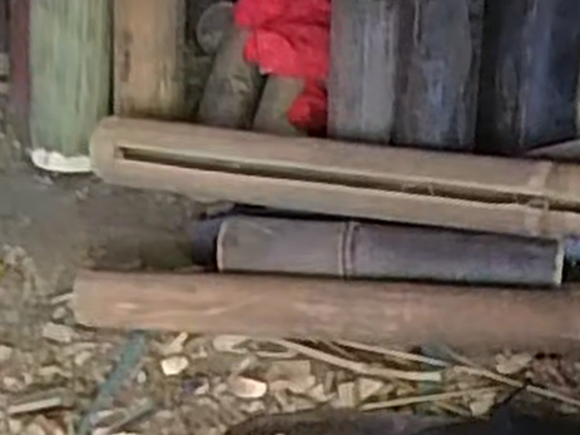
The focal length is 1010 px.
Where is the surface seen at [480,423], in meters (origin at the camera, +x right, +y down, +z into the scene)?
(0.128, 0.138, 0.664)

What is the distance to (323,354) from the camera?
73.7 cm

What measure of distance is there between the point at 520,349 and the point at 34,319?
0.387 metres

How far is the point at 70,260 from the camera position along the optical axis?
86.9 cm

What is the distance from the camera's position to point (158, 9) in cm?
88.6

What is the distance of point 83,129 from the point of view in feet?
3.048

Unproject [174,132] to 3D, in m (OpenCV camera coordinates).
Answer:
(-0.086, -0.065, 0.789)

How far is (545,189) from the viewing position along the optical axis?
68.7 centimetres

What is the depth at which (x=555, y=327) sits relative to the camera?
67.6cm

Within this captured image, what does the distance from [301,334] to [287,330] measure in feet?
0.035

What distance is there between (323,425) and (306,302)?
8.9 centimetres

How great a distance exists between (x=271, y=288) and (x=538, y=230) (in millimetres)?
197

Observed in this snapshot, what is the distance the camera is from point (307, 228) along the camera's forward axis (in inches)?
30.19

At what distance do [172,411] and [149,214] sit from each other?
0.212 meters

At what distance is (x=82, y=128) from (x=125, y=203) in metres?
0.083

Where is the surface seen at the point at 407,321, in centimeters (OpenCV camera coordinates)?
(8.4, 7.4, 70.7)

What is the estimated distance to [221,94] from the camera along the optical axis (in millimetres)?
940

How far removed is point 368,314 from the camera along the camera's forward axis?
71.5 centimetres
